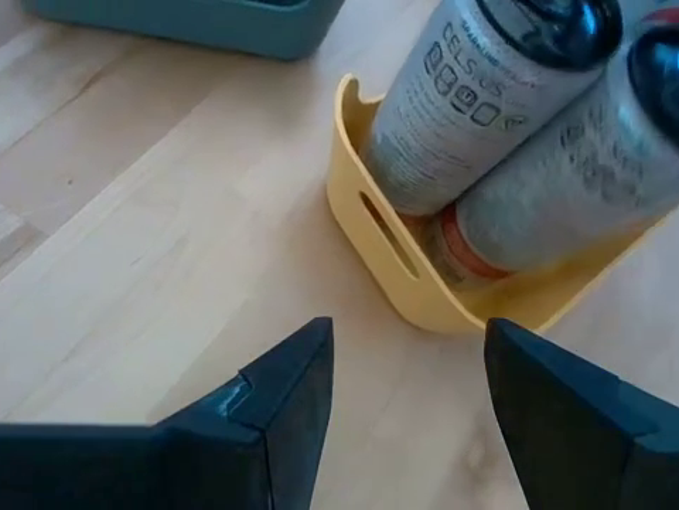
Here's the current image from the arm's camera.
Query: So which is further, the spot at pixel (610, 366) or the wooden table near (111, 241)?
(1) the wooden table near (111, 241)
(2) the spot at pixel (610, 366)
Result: 2
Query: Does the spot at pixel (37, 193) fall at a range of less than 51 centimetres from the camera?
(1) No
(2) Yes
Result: 2
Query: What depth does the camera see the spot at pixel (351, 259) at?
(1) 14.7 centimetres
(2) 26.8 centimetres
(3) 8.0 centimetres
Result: 2
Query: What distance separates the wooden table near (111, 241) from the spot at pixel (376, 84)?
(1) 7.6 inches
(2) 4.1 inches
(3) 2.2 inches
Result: 1
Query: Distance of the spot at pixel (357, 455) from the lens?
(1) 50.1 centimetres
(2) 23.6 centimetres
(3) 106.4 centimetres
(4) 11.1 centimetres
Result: 2
